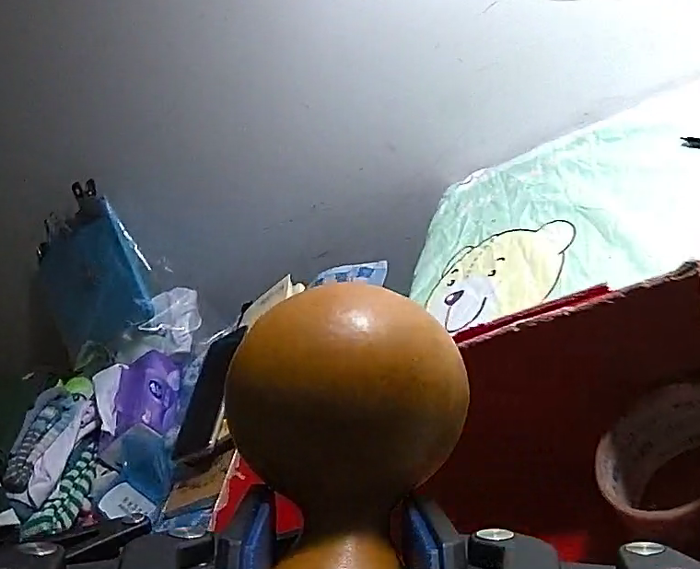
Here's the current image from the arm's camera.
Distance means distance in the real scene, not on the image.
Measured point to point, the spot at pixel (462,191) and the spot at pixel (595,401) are 17.5 inches apart.
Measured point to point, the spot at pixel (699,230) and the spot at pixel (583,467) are 8.5 inches apart.
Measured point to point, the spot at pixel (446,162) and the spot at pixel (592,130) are 7.0 inches apart.
